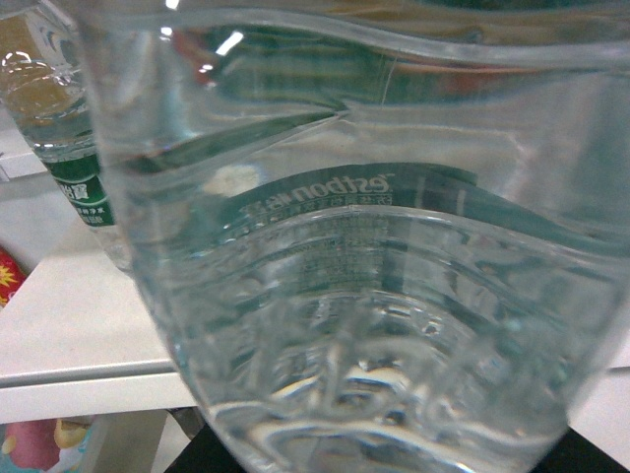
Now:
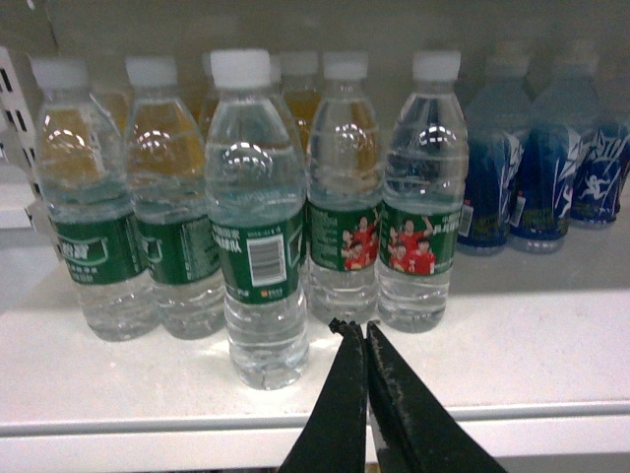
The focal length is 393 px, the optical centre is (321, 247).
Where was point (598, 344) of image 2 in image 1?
out of view
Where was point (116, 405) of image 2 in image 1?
[153, 346]
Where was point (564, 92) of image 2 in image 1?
out of view
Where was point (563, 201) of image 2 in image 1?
out of view
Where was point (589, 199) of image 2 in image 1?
out of view
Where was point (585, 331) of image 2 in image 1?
out of view
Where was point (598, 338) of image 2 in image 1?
out of view
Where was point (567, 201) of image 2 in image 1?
out of view
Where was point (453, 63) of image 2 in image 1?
out of view
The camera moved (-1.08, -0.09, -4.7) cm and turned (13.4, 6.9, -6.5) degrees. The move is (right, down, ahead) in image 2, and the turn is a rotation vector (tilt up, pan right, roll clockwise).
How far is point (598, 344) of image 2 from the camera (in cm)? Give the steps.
Same point in image 1: out of view, so can't triangulate
Estimated depth ≈ 33.2 cm
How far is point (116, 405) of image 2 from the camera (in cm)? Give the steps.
Same point in image 1: (153, 346)
Lens distortion: small
Without the rotation = (153, 346) rotated by (-13.4, -6.9, 6.5) degrees = (57, 436)
Disparity in x = 57 - 116 = -59 px
Pixels from centre = 57 - 321 = -264 px
Depth = (focal length × move right - pixels from centre × move ahead) / disparity = (393 × (-1.08) - (-264) × (-4.7)) / (-59) = (-424.44 - 1240.8) / (-59) = -1665.24 / (-59) = 28.2 cm
